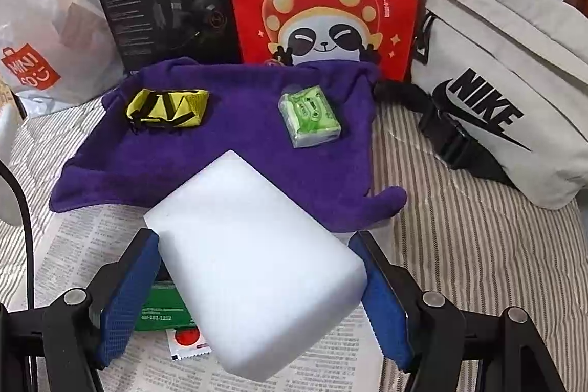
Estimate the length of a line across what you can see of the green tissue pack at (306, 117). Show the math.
Physical size ≈ 5.5 cm
Endpoints: (285, 125), (331, 108)
Size in pixels = √((331 − 285)² + (125 − 108)²) = 49 px
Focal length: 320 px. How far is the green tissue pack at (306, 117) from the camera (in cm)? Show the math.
Distance = focal length × physical size / size in pixels = 320 × 5.5 / 49 = 35.9 cm
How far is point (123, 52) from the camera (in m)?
0.466
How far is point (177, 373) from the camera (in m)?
0.203
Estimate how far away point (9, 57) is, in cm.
36.0
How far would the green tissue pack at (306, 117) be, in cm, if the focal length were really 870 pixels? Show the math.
Distance = focal length × physical size / size in pixels = 870 × 5.5 / 49 = 97.7 cm
